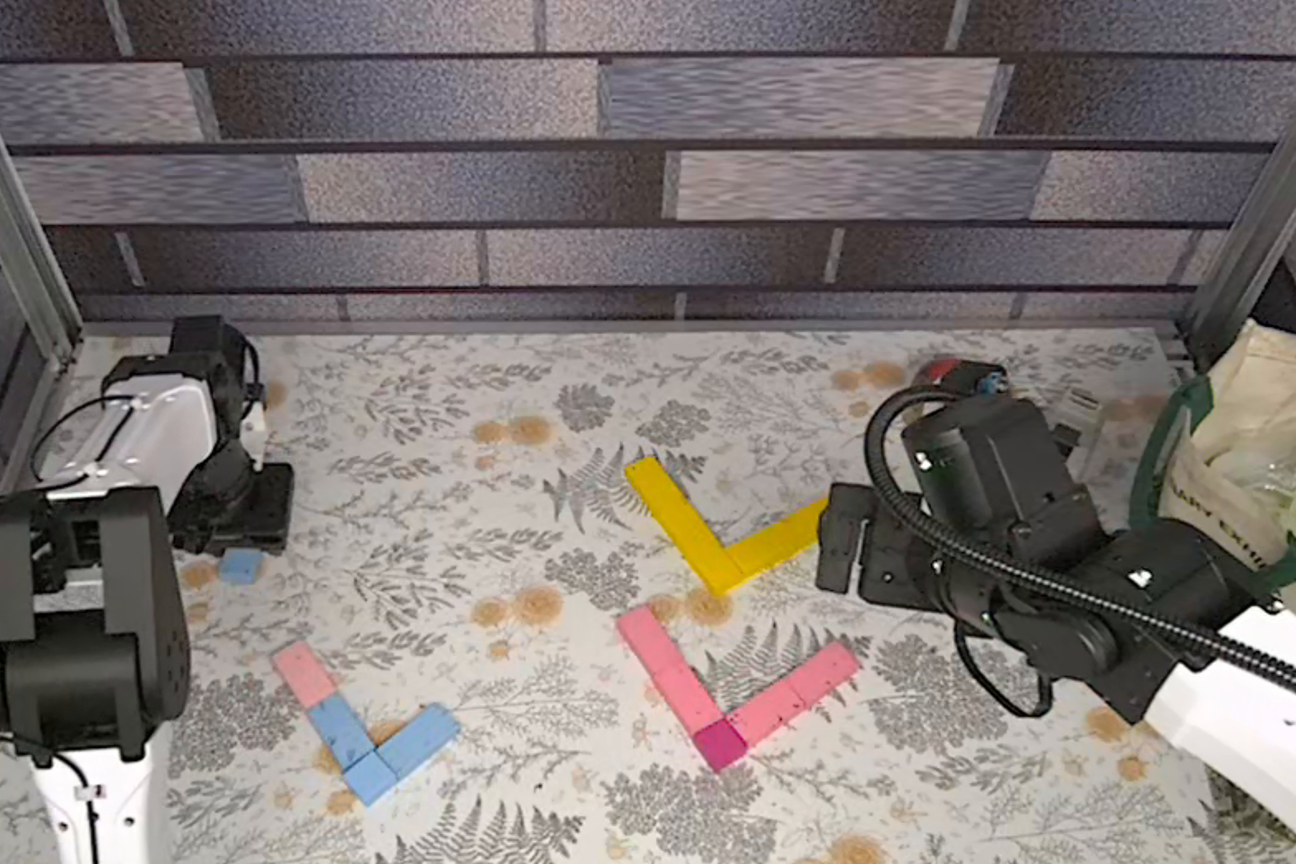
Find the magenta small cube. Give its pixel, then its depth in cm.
(721, 742), 94.3 cm
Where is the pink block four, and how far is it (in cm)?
(301, 668), 98.6 cm
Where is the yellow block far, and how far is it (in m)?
(662, 494), 1.102 m
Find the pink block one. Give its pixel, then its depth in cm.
(817, 678), 97.9 cm
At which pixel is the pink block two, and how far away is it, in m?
(769, 711), 0.958 m
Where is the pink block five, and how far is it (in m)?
(653, 646), 1.002 m
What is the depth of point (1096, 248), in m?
1.21
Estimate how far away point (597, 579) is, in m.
1.05
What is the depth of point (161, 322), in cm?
127.5
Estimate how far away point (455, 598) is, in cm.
103.4
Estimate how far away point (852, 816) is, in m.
0.91
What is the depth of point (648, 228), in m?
1.19
